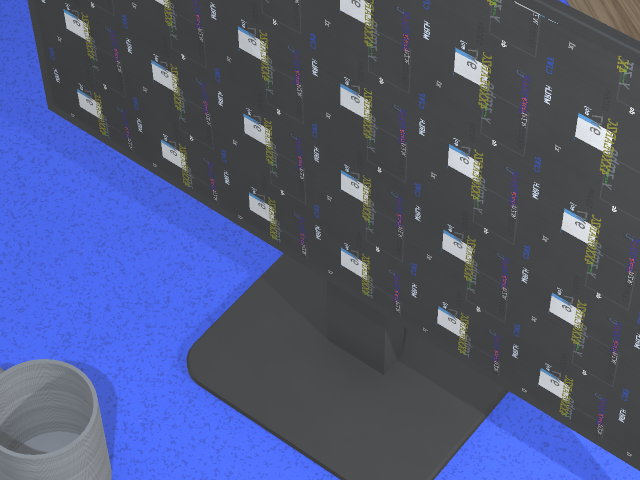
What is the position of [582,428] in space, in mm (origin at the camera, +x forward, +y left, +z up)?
(1254, -181, -130)

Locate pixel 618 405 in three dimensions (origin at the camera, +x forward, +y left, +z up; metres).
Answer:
(1.205, -0.198, -0.110)

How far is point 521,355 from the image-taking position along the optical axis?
124.2 cm

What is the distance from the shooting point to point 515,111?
107.1cm

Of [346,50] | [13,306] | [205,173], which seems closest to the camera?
[346,50]

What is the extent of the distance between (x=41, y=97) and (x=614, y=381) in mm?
643

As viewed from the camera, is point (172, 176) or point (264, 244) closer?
point (172, 176)

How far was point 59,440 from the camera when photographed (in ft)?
4.53

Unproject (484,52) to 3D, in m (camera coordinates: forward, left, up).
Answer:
(1.054, -0.095, 0.109)

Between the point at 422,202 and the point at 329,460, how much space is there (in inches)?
10.12

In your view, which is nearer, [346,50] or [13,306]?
[346,50]

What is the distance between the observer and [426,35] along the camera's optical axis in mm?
1079

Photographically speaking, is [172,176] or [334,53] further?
[172,176]

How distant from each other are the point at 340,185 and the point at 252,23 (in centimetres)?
13.3

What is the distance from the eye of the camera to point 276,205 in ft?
4.34

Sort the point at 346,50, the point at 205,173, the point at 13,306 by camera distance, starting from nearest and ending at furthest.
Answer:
the point at 346,50, the point at 205,173, the point at 13,306

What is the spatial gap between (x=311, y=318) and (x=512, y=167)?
37.1 centimetres

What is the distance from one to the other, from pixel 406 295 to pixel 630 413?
0.18 metres

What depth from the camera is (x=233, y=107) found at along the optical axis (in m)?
1.27

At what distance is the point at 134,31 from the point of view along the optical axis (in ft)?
4.24

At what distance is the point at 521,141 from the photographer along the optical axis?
108.6 cm

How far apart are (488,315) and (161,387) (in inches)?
11.98

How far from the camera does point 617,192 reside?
106.0 cm
